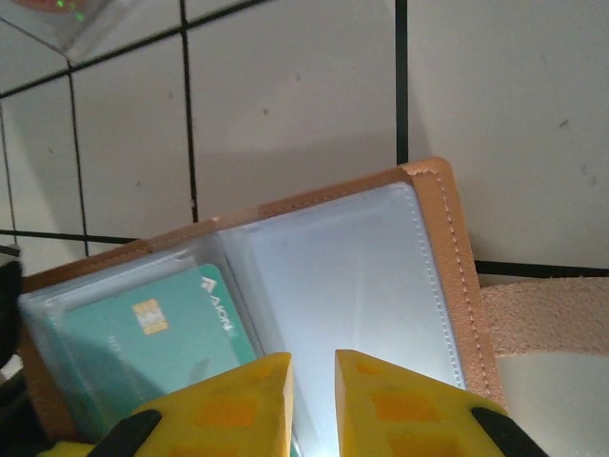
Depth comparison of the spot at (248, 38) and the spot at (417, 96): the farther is the spot at (248, 38).
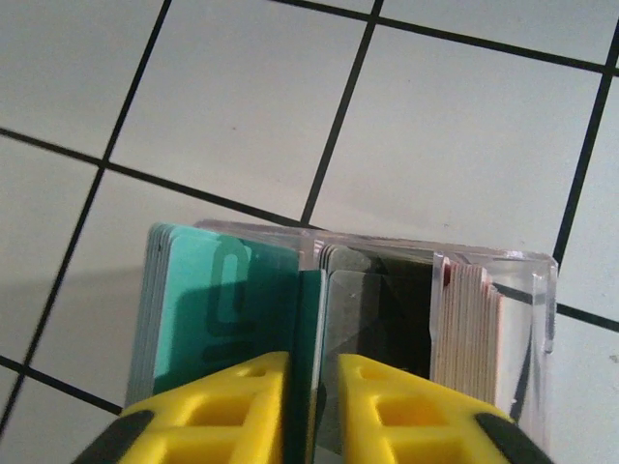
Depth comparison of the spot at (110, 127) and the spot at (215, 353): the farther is the spot at (110, 127).
